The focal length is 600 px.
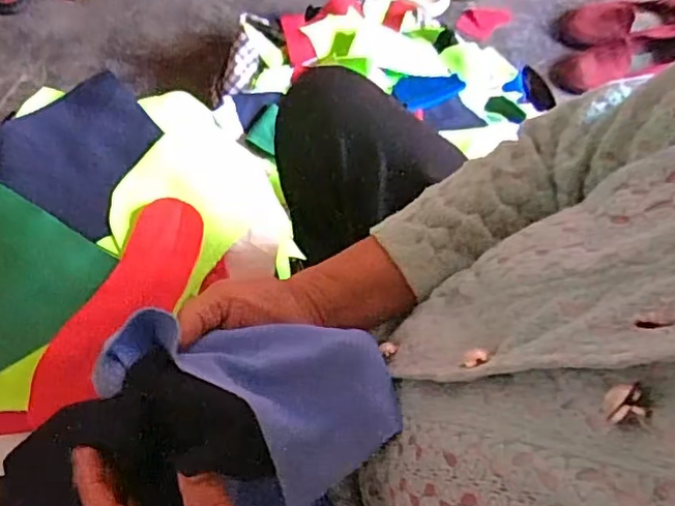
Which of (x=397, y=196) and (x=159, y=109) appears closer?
(x=159, y=109)

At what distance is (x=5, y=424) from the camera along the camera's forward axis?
415mm

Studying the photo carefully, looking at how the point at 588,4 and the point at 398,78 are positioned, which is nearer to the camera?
the point at 398,78

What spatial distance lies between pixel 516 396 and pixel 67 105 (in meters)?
0.442

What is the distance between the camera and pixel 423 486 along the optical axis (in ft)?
0.962

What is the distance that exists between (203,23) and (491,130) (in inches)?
21.59

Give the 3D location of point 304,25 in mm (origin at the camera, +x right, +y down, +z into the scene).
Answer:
(-64, -352, 1021)

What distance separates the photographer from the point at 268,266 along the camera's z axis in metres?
0.493

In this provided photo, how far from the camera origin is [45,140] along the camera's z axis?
19.69 inches

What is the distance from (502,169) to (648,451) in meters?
0.239

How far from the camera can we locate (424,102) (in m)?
1.004

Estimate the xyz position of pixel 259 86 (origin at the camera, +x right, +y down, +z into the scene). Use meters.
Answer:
(-0.135, -0.260, 1.004)

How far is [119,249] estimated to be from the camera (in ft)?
1.547

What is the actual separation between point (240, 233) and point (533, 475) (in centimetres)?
32.2

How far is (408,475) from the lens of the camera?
30.9 cm

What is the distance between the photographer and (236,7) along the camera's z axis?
116.0cm

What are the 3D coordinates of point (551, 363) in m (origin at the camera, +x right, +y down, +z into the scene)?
(0.080, 0.046, 0.250)

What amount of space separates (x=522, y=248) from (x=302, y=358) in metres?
0.128

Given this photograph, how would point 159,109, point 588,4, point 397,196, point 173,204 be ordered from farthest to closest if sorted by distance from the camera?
1. point 588,4
2. point 397,196
3. point 159,109
4. point 173,204

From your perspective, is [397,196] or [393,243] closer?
[393,243]

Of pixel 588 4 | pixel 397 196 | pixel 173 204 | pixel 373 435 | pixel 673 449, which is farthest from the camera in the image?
pixel 588 4

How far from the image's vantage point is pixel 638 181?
30.6cm
